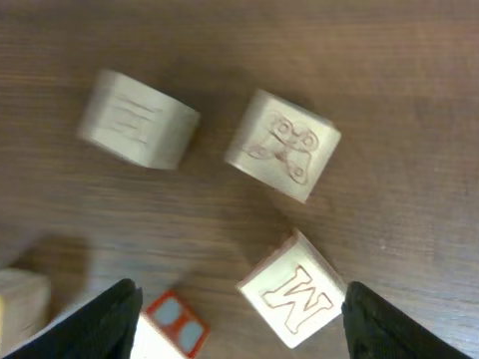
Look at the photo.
The estimated depth of the cube at x=139, y=124 from the camera is 12.5 centimetres.
Edge to edge, the cube at x=139, y=124 spans 2.9 centimetres.
